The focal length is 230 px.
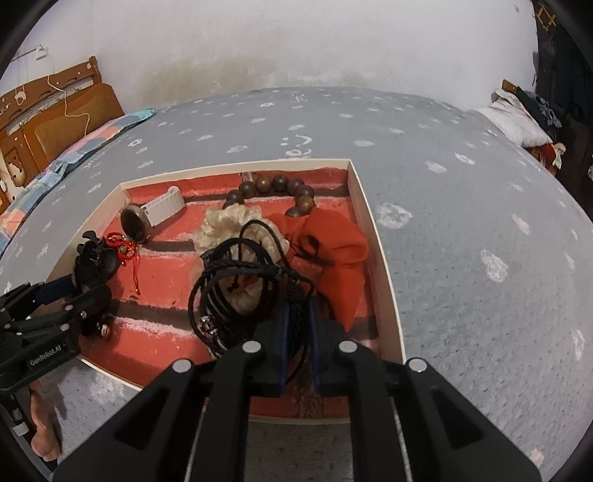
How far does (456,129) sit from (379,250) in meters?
0.663

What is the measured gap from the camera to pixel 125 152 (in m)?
0.496

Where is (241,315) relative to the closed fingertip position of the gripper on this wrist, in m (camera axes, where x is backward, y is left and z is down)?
(0.005, 0.033, 0.005)

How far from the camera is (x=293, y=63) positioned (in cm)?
91.7

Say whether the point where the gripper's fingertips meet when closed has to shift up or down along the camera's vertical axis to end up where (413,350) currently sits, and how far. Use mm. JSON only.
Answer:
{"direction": "down", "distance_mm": 32}

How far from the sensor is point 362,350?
0.232ft

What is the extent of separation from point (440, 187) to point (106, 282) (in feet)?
1.351

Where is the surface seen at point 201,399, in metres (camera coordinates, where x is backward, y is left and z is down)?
(-0.060, 0.033, 0.054)

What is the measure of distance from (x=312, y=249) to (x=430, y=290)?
98 millimetres

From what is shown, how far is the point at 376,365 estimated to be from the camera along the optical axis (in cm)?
6.4

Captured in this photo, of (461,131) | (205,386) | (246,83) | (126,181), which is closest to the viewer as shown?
(205,386)

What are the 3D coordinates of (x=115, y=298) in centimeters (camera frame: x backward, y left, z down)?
(-15.7, 16.8, 5.1)

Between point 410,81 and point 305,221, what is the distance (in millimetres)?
1329

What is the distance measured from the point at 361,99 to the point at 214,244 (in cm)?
81.9

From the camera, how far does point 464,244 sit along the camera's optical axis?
0.596 ft

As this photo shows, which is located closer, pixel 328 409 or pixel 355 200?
pixel 328 409

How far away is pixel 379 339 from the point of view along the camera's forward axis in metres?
0.126

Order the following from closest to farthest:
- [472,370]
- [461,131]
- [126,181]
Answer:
1. [472,370]
2. [126,181]
3. [461,131]

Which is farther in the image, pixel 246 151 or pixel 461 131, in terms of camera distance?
pixel 461 131

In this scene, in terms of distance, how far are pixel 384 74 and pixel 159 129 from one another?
111.7 centimetres

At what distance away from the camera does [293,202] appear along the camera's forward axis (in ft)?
0.780

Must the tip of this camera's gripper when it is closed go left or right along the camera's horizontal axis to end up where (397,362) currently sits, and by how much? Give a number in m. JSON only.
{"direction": "right", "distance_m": 0.049}

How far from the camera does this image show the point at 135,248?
0.197m

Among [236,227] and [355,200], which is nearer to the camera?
[236,227]

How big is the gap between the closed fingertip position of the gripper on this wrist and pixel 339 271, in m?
0.032

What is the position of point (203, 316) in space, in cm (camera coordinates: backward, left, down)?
(-11.7, 5.3, 4.1)

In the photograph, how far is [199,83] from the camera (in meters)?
0.978
